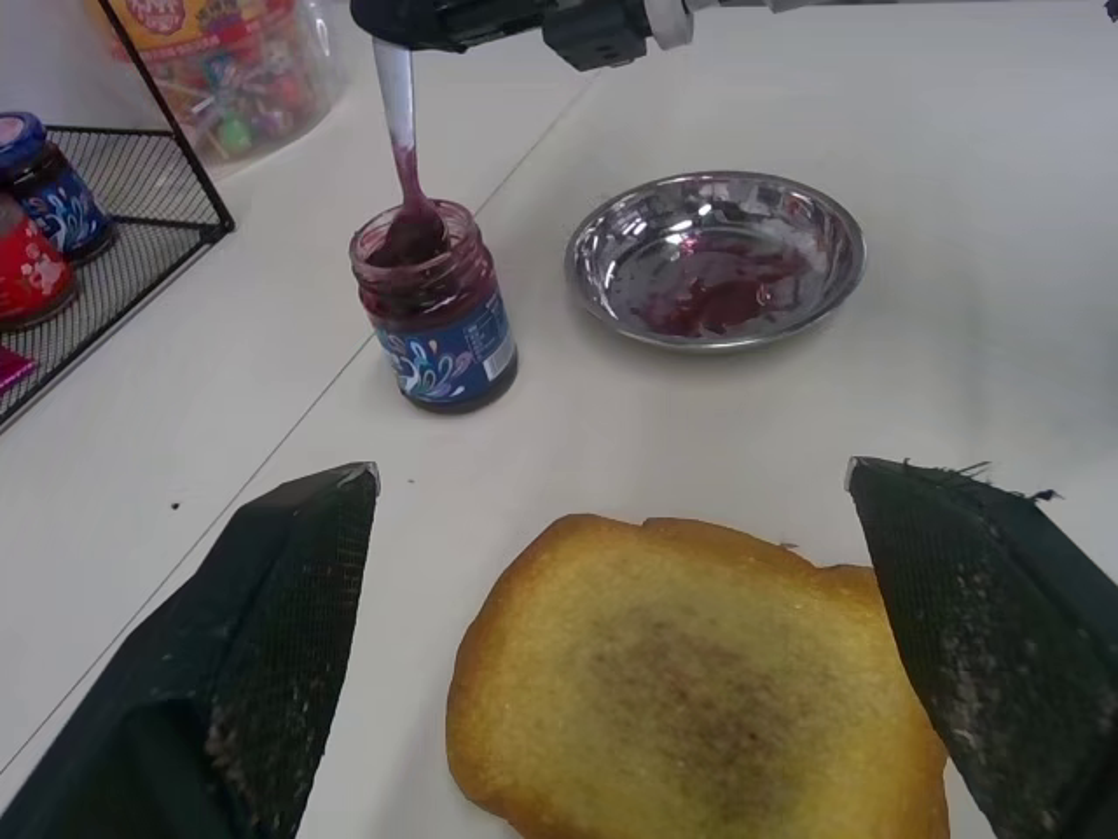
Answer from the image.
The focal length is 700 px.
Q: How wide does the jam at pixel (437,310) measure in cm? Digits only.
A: 5.3
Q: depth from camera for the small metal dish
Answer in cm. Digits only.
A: 35.6
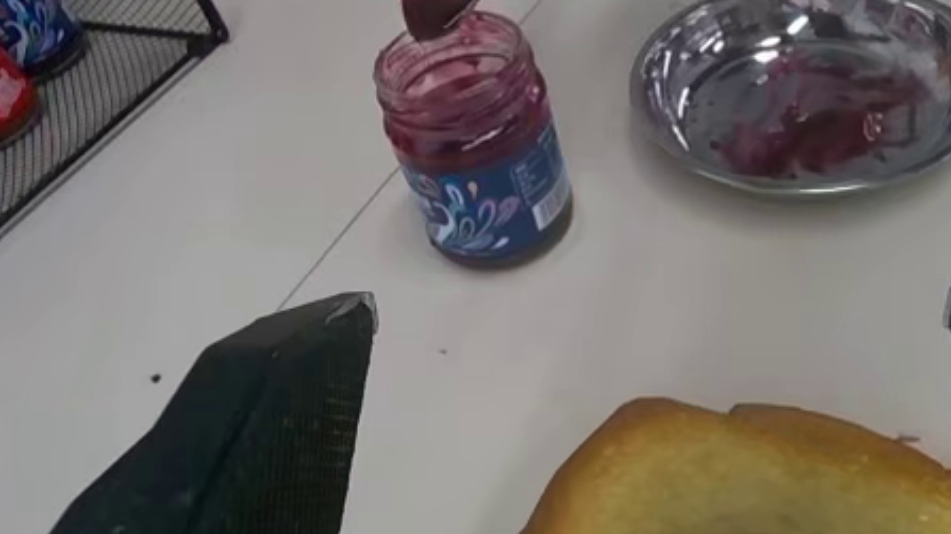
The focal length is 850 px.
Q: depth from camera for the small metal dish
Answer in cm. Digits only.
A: 35.8
